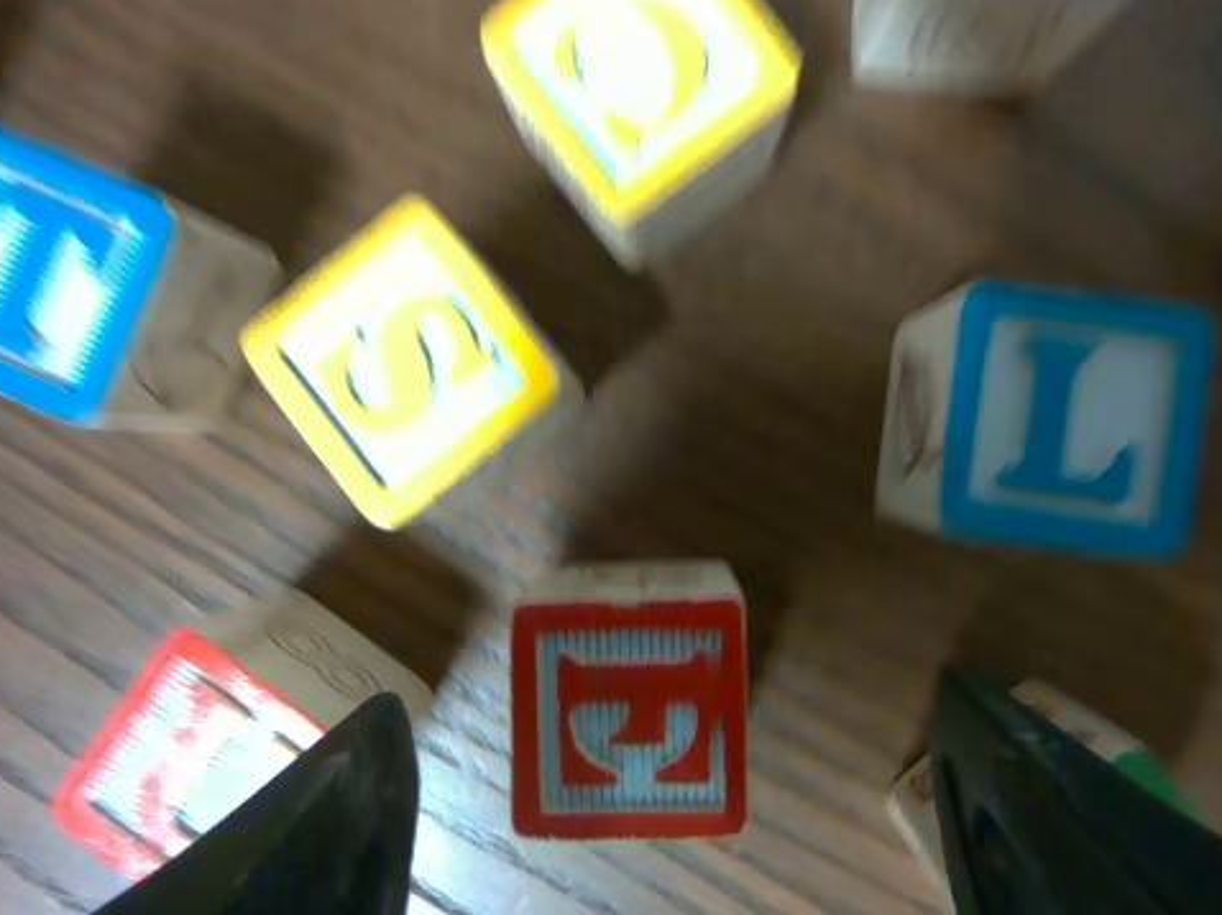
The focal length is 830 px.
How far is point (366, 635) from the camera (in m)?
0.132
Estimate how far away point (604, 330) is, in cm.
13.1
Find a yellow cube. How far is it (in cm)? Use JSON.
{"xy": [410, 369], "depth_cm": 10.1}
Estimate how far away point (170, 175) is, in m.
0.132
